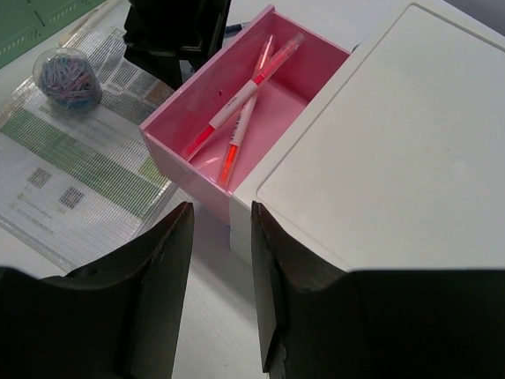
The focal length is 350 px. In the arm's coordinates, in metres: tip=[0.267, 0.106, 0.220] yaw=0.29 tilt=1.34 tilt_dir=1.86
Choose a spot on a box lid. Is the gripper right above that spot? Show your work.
Box lid: at (393, 172)
Where the gripper would land: (223, 281)
Offset right in the picture ≈ 0.105 m
Offset up in the picture ≈ 0.044 m
Picture right, in the arm's axes = (cos(yaw), sin(yaw)) = (cos(0.29), sin(0.29)) = (0.958, 0.286)
Picture up, in the arm's axes = (-sin(yaw), cos(yaw)) = (-0.286, 0.958)
Move = offset right × picture right + offset up × picture up = 0.105 × (0.958, 0.286) + 0.044 × (-0.286, 0.958) = (0.088, 0.072) m
New position = tip + move = (0.267, 0.106) + (0.088, 0.072) = (0.355, 0.178) m
Length of the move = √(0.088² + 0.072²) = 0.114 m
Lined up (within 0.02 m)? 0.114 ≥ 0.02, so no
